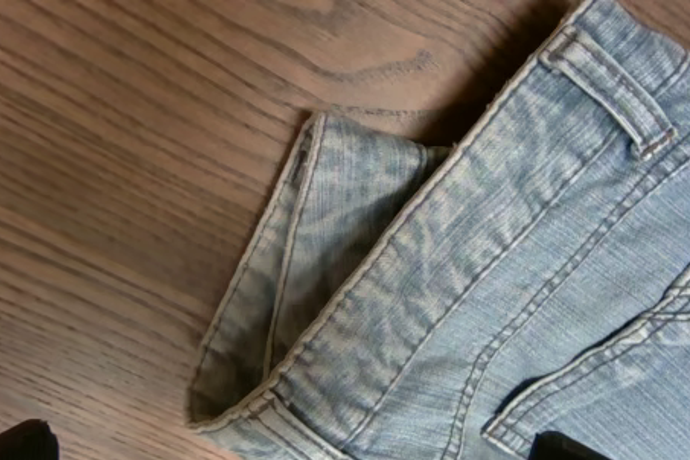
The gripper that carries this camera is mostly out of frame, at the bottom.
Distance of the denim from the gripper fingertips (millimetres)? 146 mm
